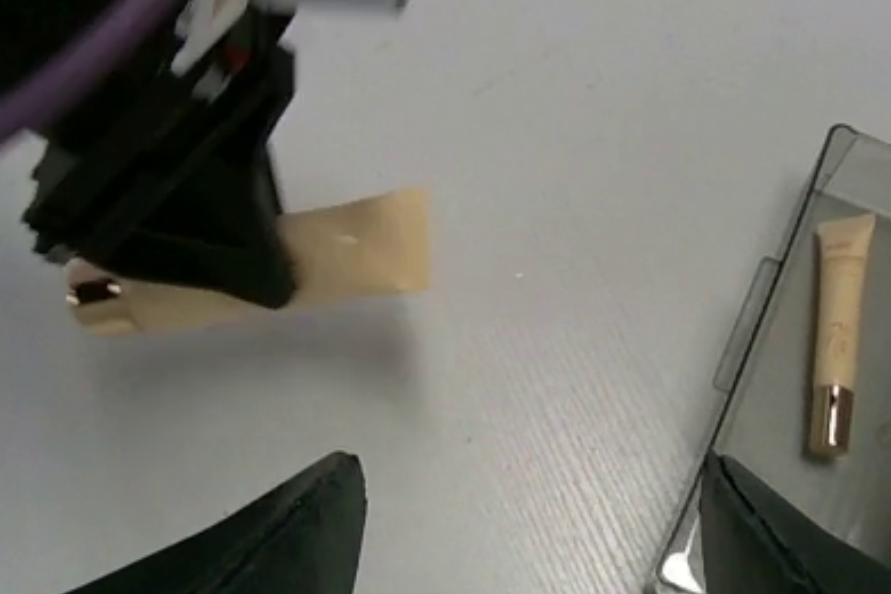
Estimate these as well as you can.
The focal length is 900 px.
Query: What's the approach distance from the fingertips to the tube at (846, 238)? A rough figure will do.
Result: 25 cm.
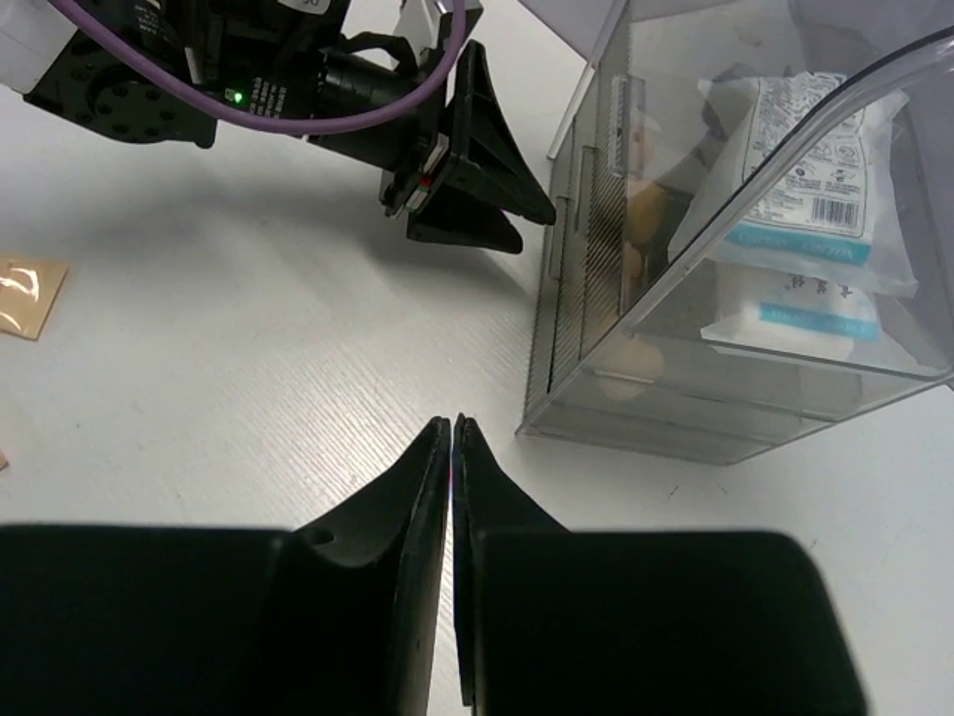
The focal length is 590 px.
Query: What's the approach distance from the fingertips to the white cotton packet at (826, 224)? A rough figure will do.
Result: 13 cm.
